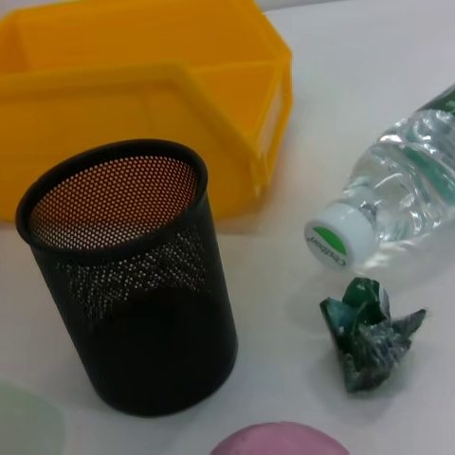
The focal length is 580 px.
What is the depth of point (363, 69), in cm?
49.9
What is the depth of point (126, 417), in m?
0.268
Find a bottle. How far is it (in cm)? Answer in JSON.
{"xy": [402, 191], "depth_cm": 29.3}
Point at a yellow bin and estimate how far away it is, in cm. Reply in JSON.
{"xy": [63, 80], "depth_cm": 32.1}
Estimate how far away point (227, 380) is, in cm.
27.2
